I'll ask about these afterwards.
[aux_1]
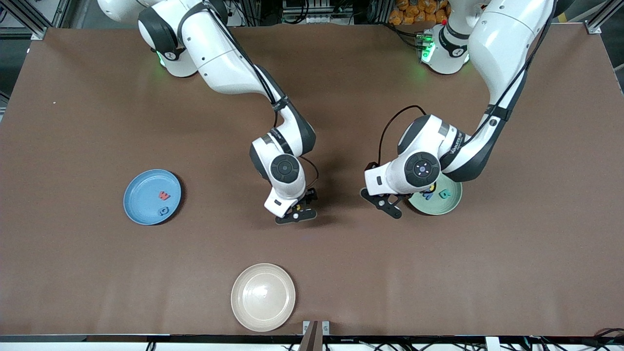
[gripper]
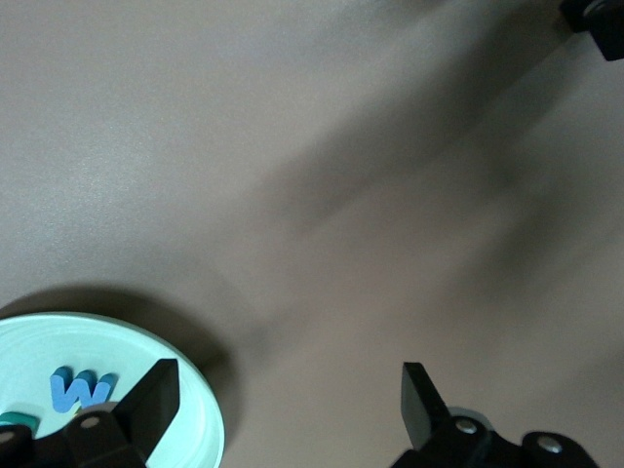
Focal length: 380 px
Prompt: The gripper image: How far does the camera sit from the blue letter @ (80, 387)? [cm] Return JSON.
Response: {"value_cm": 25.8}

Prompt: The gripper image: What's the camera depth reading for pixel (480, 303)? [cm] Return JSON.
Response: {"value_cm": 29.4}

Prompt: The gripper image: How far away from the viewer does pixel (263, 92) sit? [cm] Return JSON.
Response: {"value_cm": 22.3}

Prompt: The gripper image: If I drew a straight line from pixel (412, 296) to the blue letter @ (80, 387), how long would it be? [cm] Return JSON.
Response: {"value_cm": 24.4}

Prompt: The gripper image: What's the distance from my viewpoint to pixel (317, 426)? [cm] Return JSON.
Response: {"value_cm": 31.2}

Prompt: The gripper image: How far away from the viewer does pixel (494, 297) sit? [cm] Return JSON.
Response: {"value_cm": 29.4}

